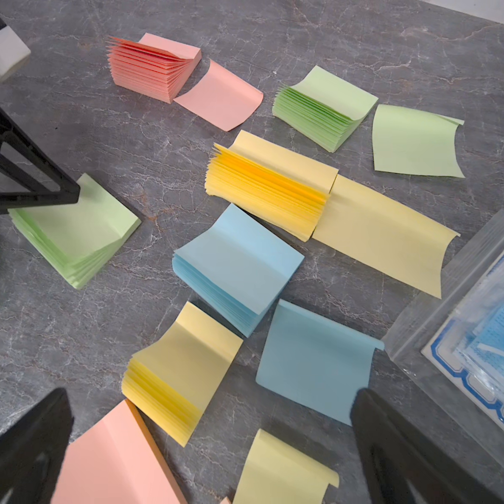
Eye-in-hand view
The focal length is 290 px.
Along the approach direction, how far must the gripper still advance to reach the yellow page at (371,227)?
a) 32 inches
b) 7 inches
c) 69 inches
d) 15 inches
b) 7 inches
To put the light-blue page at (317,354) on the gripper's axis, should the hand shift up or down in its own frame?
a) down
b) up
a) down
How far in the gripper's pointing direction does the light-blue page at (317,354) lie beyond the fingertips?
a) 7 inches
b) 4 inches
b) 4 inches
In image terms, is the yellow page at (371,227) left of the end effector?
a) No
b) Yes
a) No
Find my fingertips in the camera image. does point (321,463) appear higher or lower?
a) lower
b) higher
a) lower
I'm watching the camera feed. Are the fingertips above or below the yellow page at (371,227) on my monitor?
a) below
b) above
a) below
